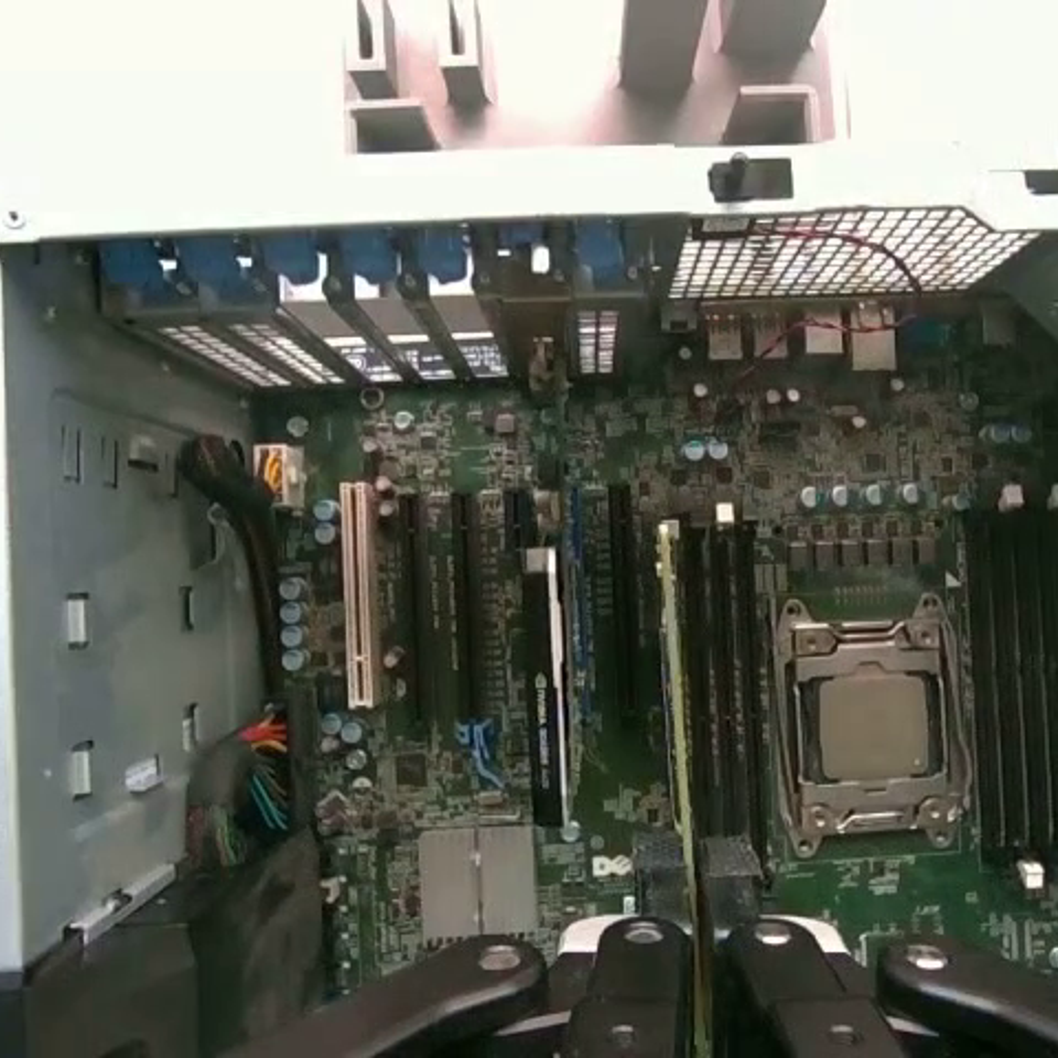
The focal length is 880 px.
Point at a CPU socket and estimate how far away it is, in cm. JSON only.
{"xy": [871, 739], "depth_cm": 34.5}
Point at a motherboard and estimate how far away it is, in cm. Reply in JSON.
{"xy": [611, 629], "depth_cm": 34.8}
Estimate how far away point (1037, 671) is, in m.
0.355
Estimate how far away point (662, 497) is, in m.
0.351
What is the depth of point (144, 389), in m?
0.260
